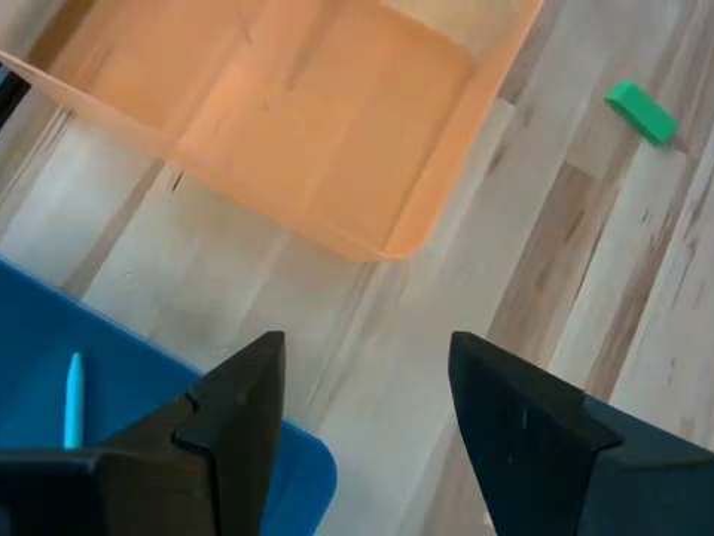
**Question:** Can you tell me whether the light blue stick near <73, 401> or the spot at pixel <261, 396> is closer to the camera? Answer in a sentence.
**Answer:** Of the light blue stick near <73, 401> and the spot at pixel <261, 396>, the camera is closer to the spot at pixel <261, 396>.

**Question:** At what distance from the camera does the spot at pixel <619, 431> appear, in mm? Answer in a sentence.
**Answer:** In camera coordinates, the spot at pixel <619, 431> has a depth of 66 mm.

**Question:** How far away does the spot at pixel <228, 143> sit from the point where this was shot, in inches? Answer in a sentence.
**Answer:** Seen from the camera, the spot at pixel <228, 143> lies at a depth of 11.8 in.

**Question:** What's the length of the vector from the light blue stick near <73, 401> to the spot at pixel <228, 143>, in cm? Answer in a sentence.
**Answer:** The distance from the light blue stick near <73, 401> to the spot at pixel <228, 143> is 17.4 cm.

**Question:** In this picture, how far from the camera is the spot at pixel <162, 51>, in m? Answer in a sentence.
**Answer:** Relative to the camera, the spot at pixel <162, 51> sits at a depth of 0.302 m.

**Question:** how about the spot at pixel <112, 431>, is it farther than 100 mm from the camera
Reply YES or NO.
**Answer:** YES

